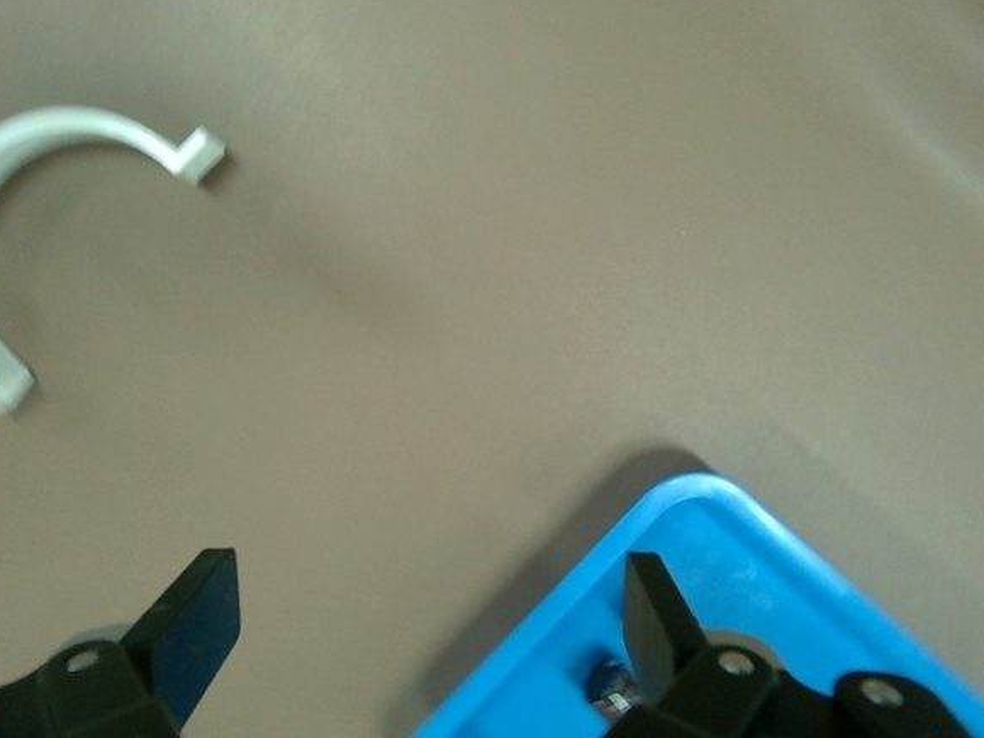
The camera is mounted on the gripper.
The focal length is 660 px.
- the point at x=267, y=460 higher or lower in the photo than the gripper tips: higher
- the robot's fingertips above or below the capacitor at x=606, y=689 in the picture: above
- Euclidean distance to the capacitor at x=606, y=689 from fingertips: 26 cm
